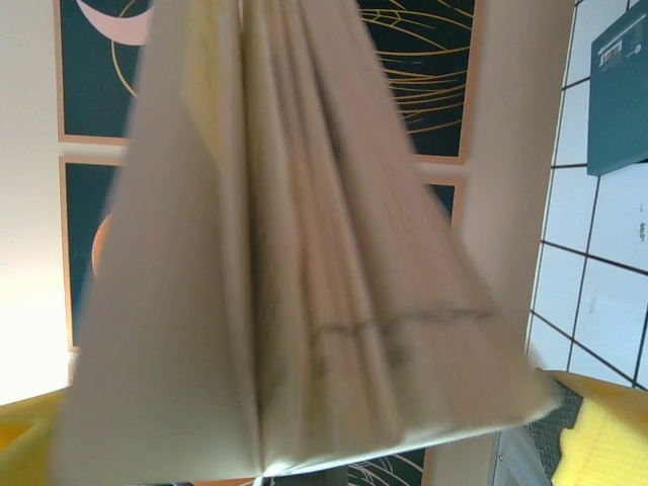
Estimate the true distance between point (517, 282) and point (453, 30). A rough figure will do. About 15 inches, straight-line.
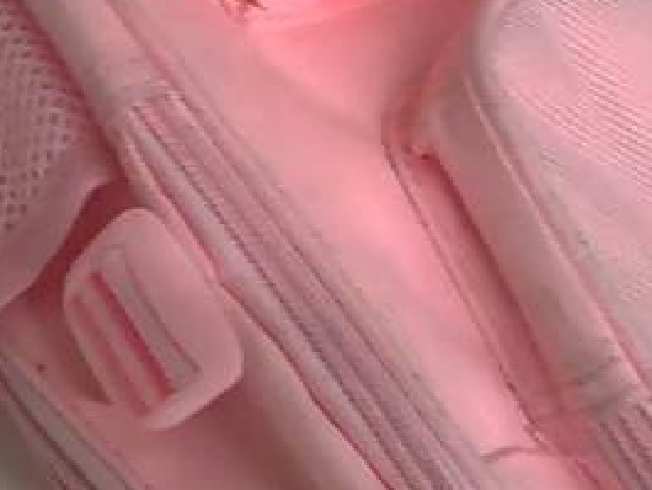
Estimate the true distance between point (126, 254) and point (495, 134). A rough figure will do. About 3 inches, straight-line.
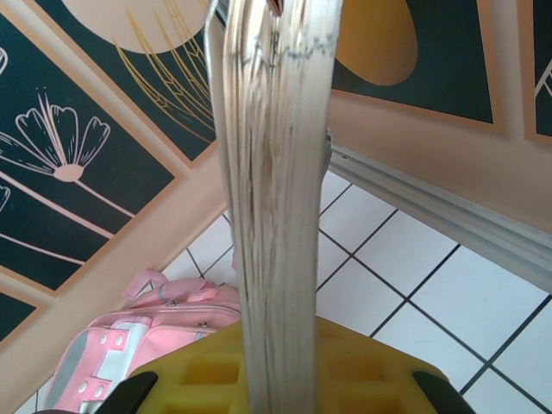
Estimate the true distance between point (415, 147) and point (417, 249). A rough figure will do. About 6 inches, straight-line.
